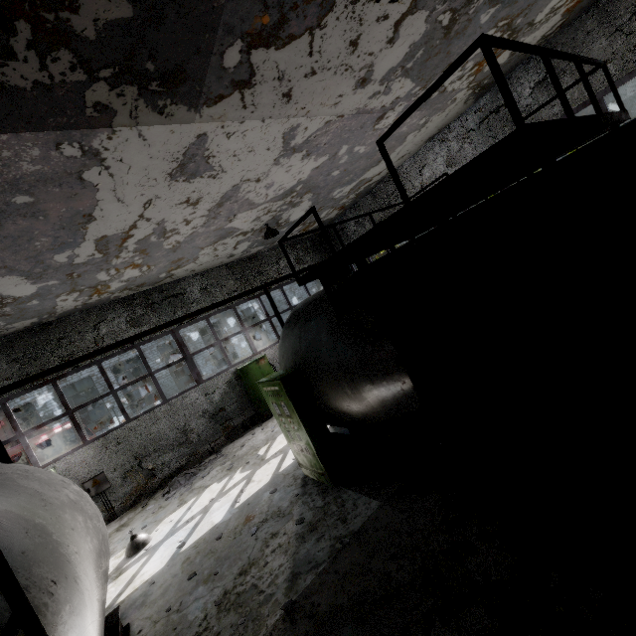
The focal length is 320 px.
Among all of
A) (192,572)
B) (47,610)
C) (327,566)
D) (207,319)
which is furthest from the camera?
(207,319)

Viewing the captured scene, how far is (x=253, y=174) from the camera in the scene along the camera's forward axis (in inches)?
299

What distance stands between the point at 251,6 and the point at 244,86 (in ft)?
3.89

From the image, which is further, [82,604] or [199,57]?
[199,57]

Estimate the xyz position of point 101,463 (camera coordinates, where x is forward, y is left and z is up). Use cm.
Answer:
(1063, 723, -487)

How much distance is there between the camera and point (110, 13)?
10.2ft

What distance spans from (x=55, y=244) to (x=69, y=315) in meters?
5.74

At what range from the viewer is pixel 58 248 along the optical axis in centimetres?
670

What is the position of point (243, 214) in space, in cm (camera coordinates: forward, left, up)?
(970, 226, 317)

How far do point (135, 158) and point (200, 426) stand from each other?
10.1 metres

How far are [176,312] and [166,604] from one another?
953cm

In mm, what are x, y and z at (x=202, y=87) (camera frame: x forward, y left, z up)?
(4469, 1627, 3233)

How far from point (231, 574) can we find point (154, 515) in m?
5.35

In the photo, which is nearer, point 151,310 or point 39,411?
point 151,310

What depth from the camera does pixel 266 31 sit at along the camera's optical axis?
13.4 feet

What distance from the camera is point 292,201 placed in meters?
10.6

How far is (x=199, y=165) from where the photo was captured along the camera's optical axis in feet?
20.4

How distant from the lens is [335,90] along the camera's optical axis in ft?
19.6

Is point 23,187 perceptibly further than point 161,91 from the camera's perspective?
Yes

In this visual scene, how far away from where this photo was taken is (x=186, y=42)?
3734 mm

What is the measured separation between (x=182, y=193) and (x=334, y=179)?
534 cm

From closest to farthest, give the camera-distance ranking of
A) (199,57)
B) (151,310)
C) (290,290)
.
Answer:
(199,57), (151,310), (290,290)

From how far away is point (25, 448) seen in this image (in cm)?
980
